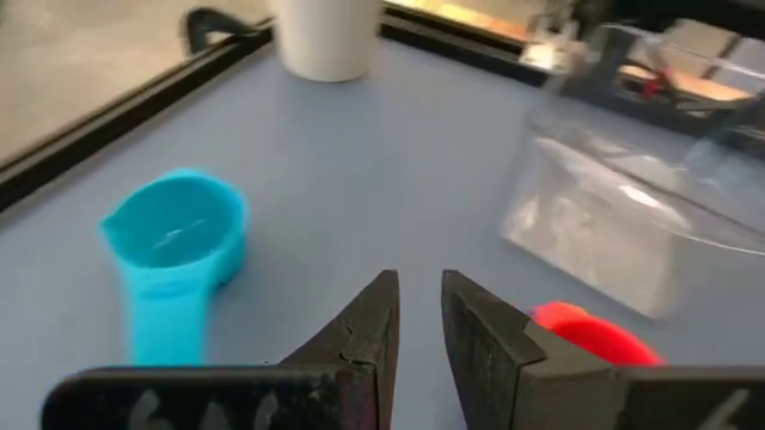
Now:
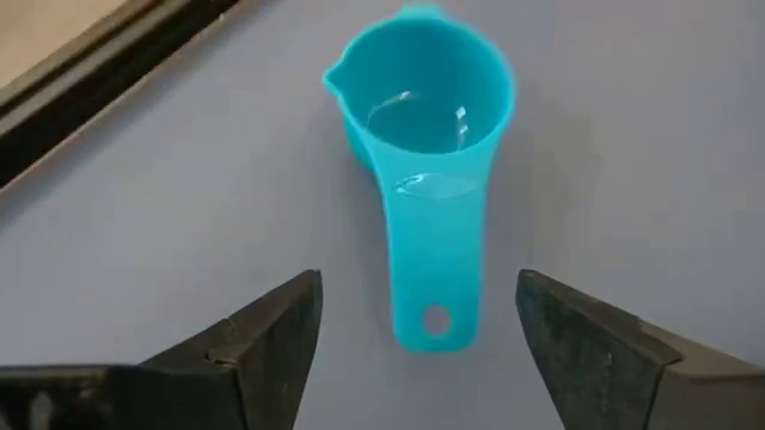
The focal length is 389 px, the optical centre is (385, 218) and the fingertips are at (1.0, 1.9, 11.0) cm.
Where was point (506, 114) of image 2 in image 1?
[236, 230]
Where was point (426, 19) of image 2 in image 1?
[187, 177]
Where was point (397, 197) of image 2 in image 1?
[138, 300]
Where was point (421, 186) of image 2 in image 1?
[156, 290]
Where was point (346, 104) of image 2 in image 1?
[112, 242]
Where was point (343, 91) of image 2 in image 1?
[115, 233]
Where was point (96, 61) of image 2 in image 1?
out of view
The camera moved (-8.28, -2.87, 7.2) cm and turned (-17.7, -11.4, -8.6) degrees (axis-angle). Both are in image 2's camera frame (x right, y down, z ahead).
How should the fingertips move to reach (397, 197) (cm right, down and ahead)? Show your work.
In image 1: (138, 300)
Lens distortion: small
Without the rotation = (138, 300) rotated by (17.7, 11.4, 8.6) degrees = (236, 148)
Parallax in x = 236 - 397 = -161 px
Pixels from centre = 236 - 385 = -149 px
Depth = (focal length * move right - pixels from centre * move ahead) / parallax = (389 * (-8.28) - (-149) * 7.2) / (-161) = (-3220.92 - (-1072.8)) / (-161) = -2148.12 / (-161) = 13.3 cm
Right of the camera = (x - centre x) * depth / focal length = (397 - 385) * 13.3 / 389 = 0.4 cm
Down from the camera = (y - centre y) * depth / focal length = (197 - 218) * 13.3 / 389 = -0.7 cm
Offset = (right, down, depth) - fingertips = (0.4, -0.7, 13.3) - (1.0, 1.9, 11.0) = (-0.6, -2.6, 2.3) cm
Between the fingers? no
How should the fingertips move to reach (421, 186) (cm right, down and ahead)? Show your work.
In image 1: (156, 290)
Lens distortion: small
Without the rotation = (156, 290) rotated by (17.7, 11.4, 8.6) degrees = (251, 141)
Parallax in x = 251 - 421 = -170 px
Pixels from centre = 251 - 385 = -134 px
Depth = (focal length * move right - pixels from centre * move ahead) / parallax = (389 * (-8.28) - (-134) * 7.2) / (-170) = (-3220.92 - (-964.8)) / (-170) = -2256.12 / (-170) = 13.3 cm
Right of the camera = (x - centre x) * depth / focal length = (421 - 385) * 13.3 / 389 = 1.2 cm
Down from the camera = (y - centre y) * depth / focal length = (186 - 218) * 13.3 / 389 = -1.1 cm
Offset = (right, down, depth) - fingertips = (1.2, -1.1, 13.3) - (1.0, 1.9, 11.0) = (0.2, -3.0, 2.3) cm
Between the fingers? no
